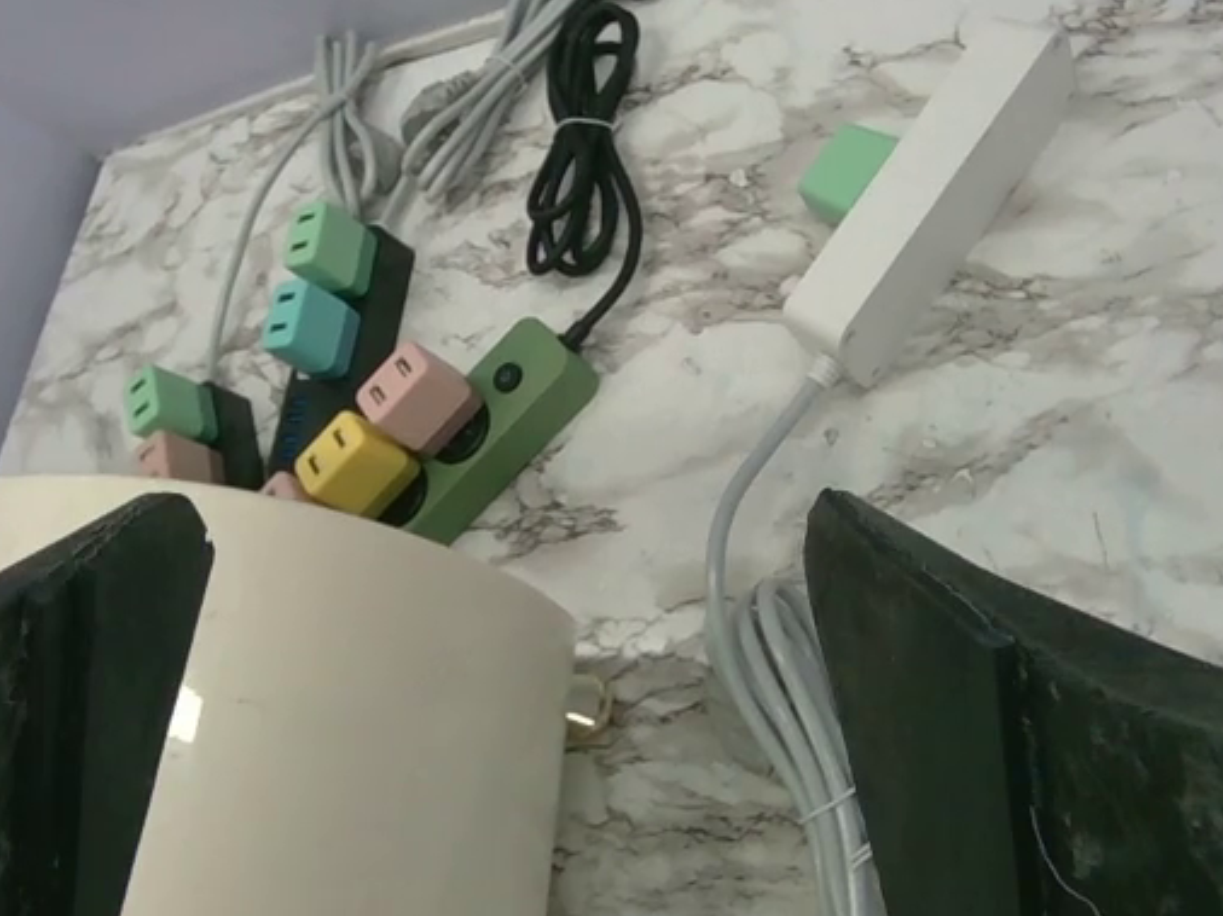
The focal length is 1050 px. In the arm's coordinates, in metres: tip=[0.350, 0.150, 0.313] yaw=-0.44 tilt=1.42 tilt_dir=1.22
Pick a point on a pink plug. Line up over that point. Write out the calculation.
Pink plug: pixel (416, 395)
Spot straight below the gripper: (963, 797)
Gap right in the image ≈ -0.189 m
Gap up in the image ≈ 0.178 m
Image right, in the arm's axes = (cos(yaw), sin(yaw)) = (cos(-0.44), sin(-0.44)) = (0.905, -0.426)
Image up, in the arm's axes = (-sin(yaw), cos(yaw)) = (0.426, 0.905)
Move = gap right × image right + gap up × image up = -0.189 × (0.905, -0.426) + 0.178 × (0.426, 0.905) = (-0.095, 0.242) m
Goal = tip + move = (0.350, 0.150) + (-0.095, 0.242) = (0.255, 0.392) m
Distance to move = √((-0.095)² + 0.242²) = 0.260 m
Already lined up (within 0.02 m)? 0.260 ≥ 0.02, so no
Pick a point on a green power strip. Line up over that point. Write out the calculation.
Green power strip: pixel (516, 407)
Spot straight below the gripper: (963, 797)
Gap right in the image ≈ -0.163 m
Gap up in the image ≈ 0.185 m
Image right, in the arm's axes = (cos(yaw), sin(yaw)) = (cos(-0.44), sin(-0.44)) = (0.905, -0.426)
Image up, in the arm's axes = (-sin(yaw), cos(yaw)) = (0.426, 0.905)
Move = gap right × image right + gap up × image up = -0.163 × (0.905, -0.426) + 0.185 × (0.426, 0.905) = (-0.069, 0.237) m
Goal = tip + move = (0.350, 0.150) + (-0.069, 0.237) = (0.281, 0.387) m
Distance to move = √((-0.069)² + 0.237²) = 0.247 m
Already lined up (within 0.02 m)? 0.247 ≥ 0.02, so no
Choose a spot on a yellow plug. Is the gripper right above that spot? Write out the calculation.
Yellow plug: pixel (356, 462)
Spot straight below the gripper: (963, 797)
Gap right in the image ≈ -0.225 m
Gap up in the image ≈ 0.155 m
Image right, in the arm's axes = (cos(yaw), sin(yaw)) = (cos(-0.44), sin(-0.44)) = (0.905, -0.426)
Image up, in the arm's axes = (-sin(yaw), cos(yaw)) = (0.426, 0.905)
Move = gap right × image right + gap up × image up = -0.225 × (0.905, -0.426) + 0.155 × (0.426, 0.905) = (-0.138, 0.236) m
Goal = tip + move = (0.350, 0.150) + (-0.138, 0.236) = (0.212, 0.386) m
Distance to move = √((-0.138)² + 0.236²) = 0.273 m
Lined up (within 0.02 m)? 0.273 ≥ 0.02, so no
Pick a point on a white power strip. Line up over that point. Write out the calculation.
White power strip: pixel (931, 196)
Spot straight below the gripper: (963, 797)
Gap right in the image ≈ 0.042 m (as if seen from straight overhead; perspective puts the point's pixel left of the landing spot)
Gap up in the image ≈ 0.213 m
Image right, in the arm's axes = (cos(yaw), sin(yaw)) = (cos(-0.44), sin(-0.44)) = (0.905, -0.426)
Image up, in the arm's axes = (-sin(yaw), cos(yaw)) = (0.426, 0.905)
Move = gap right × image right + gap up × image up = 0.042 × (0.905, -0.426) + 0.213 × (0.426, 0.905) = (0.129, 0.175) m
Goal = tip + move = (0.350, 0.150) + (0.129, 0.175) = (0.479, 0.325) m
Distance to move = √(0.129² + 0.175²) = 0.217 m
Already lined up (within 0.02 m)? 0.217 ≥ 0.02, so no
